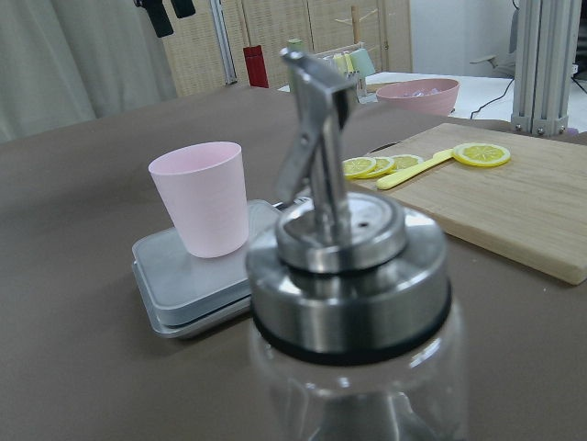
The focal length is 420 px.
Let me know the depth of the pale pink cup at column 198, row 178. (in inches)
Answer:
Around 12.5 inches
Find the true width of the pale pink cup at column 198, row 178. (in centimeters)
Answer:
Around 6.5 centimeters
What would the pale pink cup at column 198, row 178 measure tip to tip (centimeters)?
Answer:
Around 10.4 centimeters
